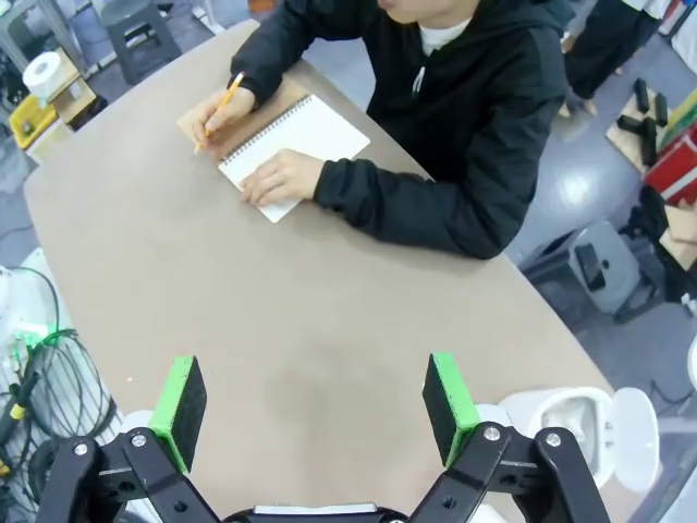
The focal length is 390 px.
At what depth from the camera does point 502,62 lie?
0.440 m

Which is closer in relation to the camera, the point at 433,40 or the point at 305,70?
the point at 433,40

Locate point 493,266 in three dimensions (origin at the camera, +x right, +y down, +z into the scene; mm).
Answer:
(216, -7, 568)

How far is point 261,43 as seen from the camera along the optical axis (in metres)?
0.596

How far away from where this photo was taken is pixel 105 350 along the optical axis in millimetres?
516

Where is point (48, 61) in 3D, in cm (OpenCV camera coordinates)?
(-141.6, -98.5, 128.2)

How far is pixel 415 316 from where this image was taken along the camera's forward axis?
544 millimetres

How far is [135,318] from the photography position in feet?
1.747

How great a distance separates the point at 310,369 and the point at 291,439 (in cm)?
9.9

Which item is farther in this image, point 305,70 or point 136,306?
point 305,70

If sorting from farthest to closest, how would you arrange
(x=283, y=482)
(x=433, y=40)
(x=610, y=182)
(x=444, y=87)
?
(x=610, y=182) → (x=444, y=87) → (x=433, y=40) → (x=283, y=482)

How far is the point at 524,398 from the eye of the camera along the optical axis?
0.466m

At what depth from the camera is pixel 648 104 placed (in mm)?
1753

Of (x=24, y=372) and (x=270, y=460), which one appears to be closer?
(x=270, y=460)

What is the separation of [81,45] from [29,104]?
26.82 inches

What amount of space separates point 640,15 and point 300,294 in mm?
1680

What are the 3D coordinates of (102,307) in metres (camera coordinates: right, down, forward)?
(-0.384, 0.057, 0.535)

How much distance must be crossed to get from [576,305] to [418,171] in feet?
2.892

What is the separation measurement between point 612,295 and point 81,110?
2336 millimetres

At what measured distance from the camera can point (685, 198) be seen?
1.401 metres

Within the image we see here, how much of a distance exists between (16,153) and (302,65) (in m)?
1.948

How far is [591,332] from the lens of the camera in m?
1.430

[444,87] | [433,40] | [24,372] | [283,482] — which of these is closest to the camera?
[283,482]
